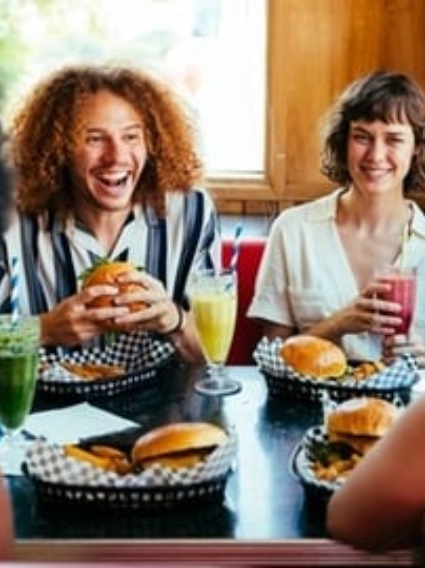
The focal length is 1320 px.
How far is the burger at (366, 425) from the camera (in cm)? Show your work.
Endpoints: (324, 413), (400, 413)
Physical span: about 10.3 cm
Span in the image = 400 - 324 = 76 px
Depth = focal length * physical span / span in the image = 1320 * 10.3 / 76 = 178.9 cm
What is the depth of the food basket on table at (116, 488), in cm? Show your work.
Endpoints: (22, 473), (236, 457)
Physical span: about 26.9 cm
Span in the image = sqrt((236 - 22)^2 + (473 - 457)^2) = 215 px
Depth = focal length * physical span / span in the image = 1320 * 26.9 / 215 = 165.2 cm
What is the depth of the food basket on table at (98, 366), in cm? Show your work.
Endpoints: (37, 379), (175, 353)
Physical span: about 24.6 cm
Span in the image = sqrt((175 - 37)^2 + (379 - 353)^2) = 140 px
Depth = focal length * physical span / span in the image = 1320 * 24.6 / 140 = 231.9 cm
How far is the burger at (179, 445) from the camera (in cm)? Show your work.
Endpoints: (130, 452), (227, 434)
Physical span: about 13.1 cm
Span in the image = sqrt((227 - 130)^2 + (452 - 434)^2) = 99 px
Depth = focal length * physical span / span in the image = 1320 * 13.1 / 99 = 174.7 cm
